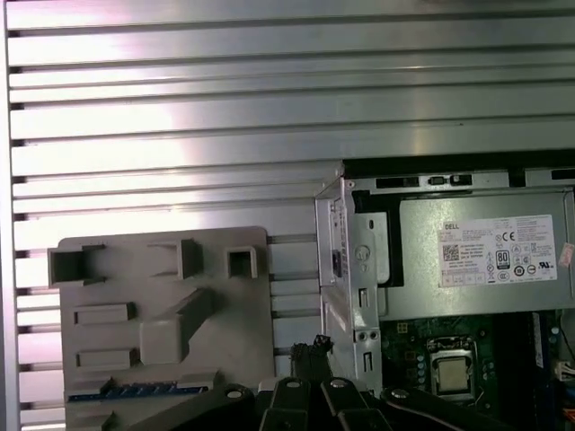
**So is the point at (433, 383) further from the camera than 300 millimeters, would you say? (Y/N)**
Y

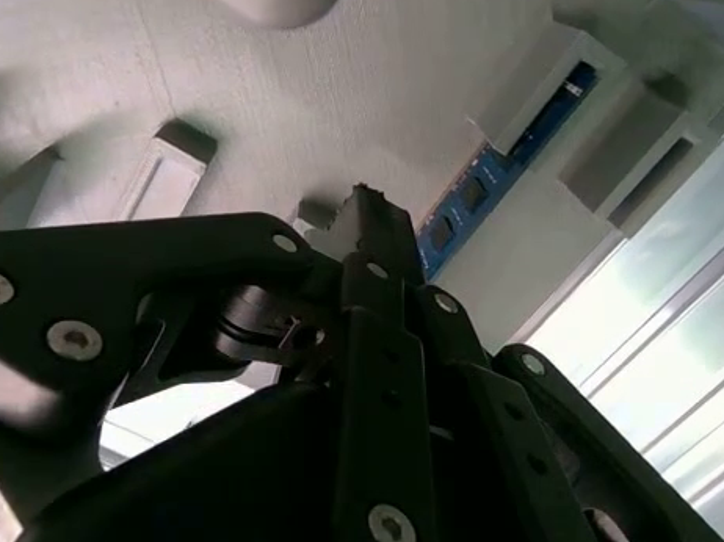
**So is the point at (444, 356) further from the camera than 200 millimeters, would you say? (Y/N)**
N

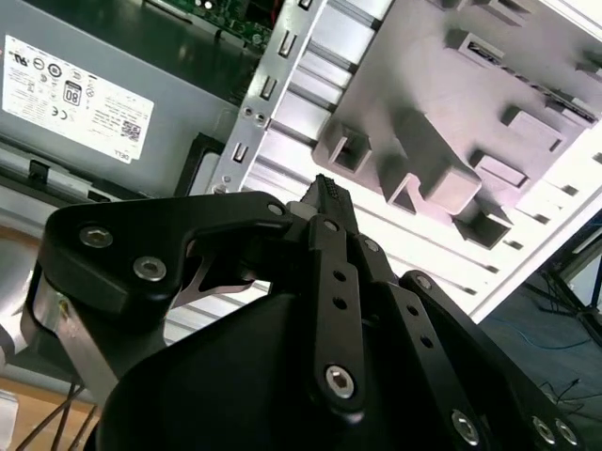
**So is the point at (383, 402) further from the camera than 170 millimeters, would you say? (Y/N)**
N

